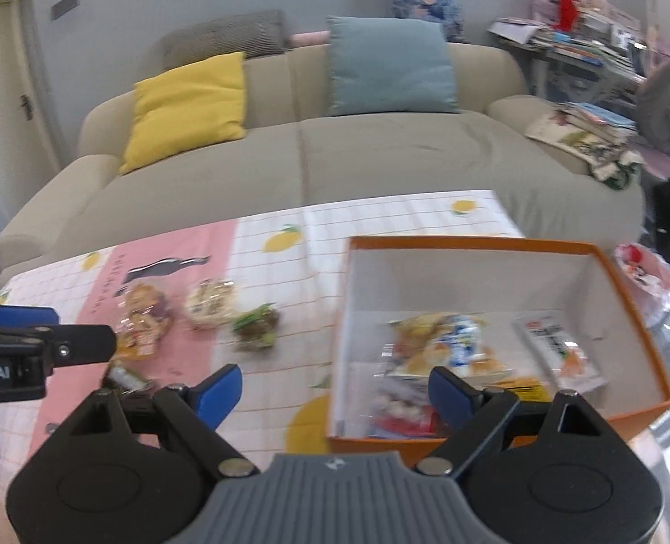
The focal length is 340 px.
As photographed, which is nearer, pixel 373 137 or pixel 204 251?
pixel 204 251

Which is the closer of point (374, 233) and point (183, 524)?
point (183, 524)

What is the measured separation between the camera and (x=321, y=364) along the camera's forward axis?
356mm

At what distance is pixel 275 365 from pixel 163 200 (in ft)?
1.870

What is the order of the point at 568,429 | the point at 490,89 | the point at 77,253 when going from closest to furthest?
the point at 568,429, the point at 77,253, the point at 490,89

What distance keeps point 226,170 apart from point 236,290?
0.469 metres

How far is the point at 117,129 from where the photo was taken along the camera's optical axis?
106.7 cm

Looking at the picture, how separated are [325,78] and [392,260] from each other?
1.012 metres

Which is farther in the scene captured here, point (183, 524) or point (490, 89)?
point (490, 89)

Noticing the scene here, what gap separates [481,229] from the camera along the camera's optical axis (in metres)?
0.527

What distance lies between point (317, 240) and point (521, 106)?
103.5cm

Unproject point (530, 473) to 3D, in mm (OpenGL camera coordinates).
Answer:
(37, -37, -48)

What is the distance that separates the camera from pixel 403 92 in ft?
3.266

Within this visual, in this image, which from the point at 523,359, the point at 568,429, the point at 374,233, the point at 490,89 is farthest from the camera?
the point at 490,89

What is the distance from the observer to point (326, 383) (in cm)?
33.7

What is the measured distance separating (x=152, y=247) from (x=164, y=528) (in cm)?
64.2

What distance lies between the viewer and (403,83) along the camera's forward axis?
0.987 meters

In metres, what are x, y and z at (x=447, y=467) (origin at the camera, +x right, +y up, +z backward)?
(0.021, -0.036, -0.052)

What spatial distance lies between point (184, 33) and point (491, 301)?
4.694ft

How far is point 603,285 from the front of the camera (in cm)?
28.6

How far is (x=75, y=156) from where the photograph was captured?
1.259 meters

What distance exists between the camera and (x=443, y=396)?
0.109 meters

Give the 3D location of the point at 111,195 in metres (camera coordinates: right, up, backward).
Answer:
(-0.661, 0.235, -0.823)
